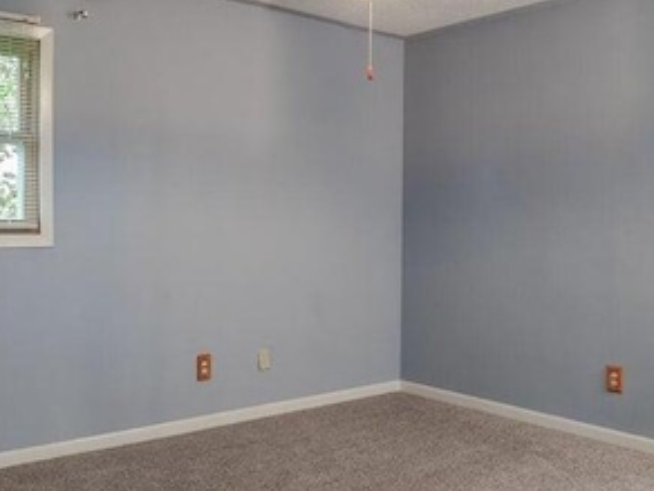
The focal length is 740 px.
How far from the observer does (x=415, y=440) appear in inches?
147

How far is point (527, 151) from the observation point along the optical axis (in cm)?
414

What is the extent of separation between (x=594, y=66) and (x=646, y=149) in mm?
514

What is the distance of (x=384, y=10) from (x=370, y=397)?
7.57 ft

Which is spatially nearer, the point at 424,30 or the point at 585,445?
the point at 585,445

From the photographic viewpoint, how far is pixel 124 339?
11.7 ft

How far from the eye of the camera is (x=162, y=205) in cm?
369

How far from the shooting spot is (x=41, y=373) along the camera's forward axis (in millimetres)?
3293

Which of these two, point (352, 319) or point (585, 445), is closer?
point (585, 445)

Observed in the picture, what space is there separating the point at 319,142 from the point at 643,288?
1931 mm

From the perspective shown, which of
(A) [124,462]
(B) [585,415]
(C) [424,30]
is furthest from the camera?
(C) [424,30]

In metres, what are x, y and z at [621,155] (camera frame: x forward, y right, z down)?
(3.76, 1.47, -0.45)

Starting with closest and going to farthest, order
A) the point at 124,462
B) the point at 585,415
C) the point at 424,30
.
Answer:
the point at 124,462 < the point at 585,415 < the point at 424,30

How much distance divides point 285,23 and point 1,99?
1.68m

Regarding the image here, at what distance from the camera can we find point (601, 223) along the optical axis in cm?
384

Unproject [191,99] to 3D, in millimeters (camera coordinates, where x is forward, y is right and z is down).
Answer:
(3782, -704, -753)

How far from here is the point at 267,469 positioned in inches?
128

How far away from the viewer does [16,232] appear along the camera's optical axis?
10.5 feet

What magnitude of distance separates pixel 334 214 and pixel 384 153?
574 millimetres

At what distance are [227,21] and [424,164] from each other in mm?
1536

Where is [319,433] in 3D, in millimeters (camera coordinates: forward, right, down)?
(3799, -45, 965)

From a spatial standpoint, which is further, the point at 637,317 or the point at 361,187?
the point at 361,187

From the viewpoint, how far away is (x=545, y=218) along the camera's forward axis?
4066mm
